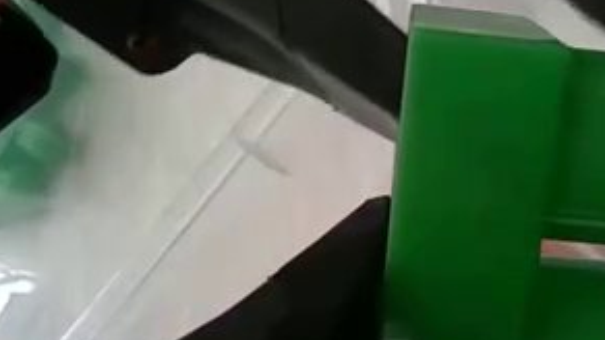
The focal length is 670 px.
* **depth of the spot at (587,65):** 7.9 centimetres
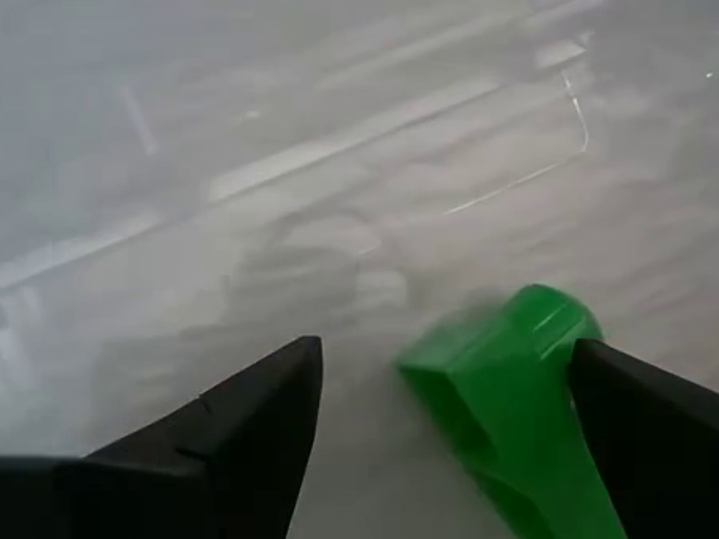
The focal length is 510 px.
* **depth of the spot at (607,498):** 11.3 centimetres
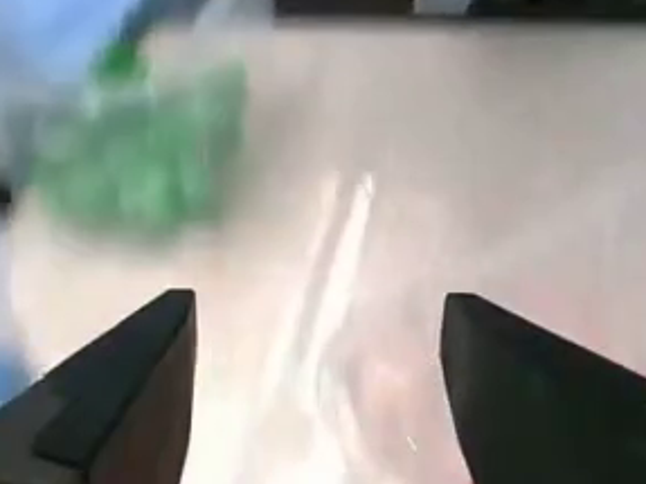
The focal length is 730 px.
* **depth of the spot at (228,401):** 42.8 centimetres
